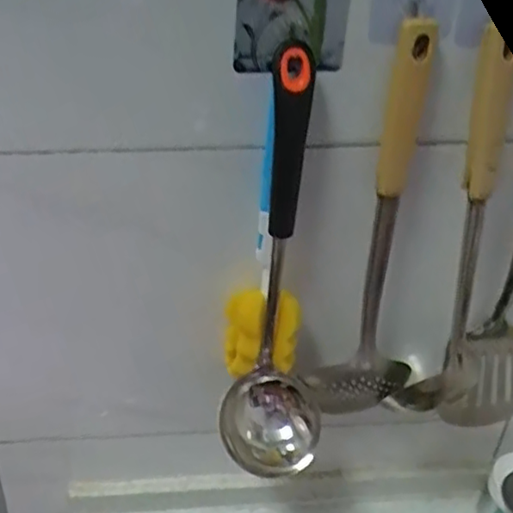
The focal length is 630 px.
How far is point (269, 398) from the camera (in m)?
0.42
